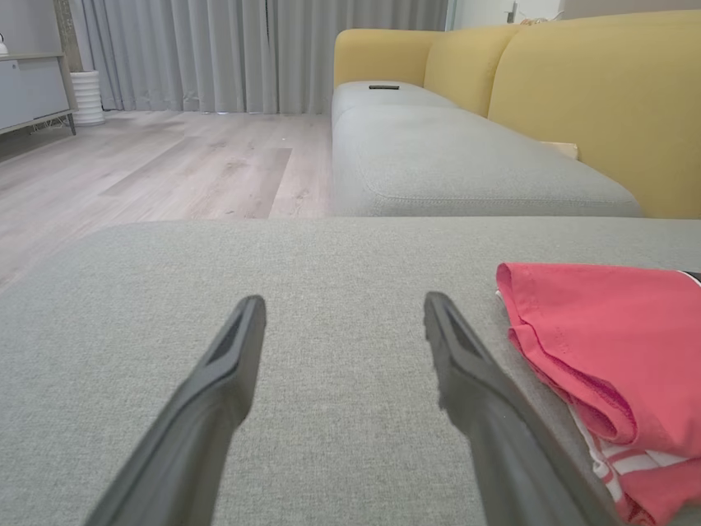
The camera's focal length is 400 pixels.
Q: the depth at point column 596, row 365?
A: 9.4 in
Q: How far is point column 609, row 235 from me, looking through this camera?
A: 18.5 in
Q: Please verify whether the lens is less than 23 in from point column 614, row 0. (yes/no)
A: no
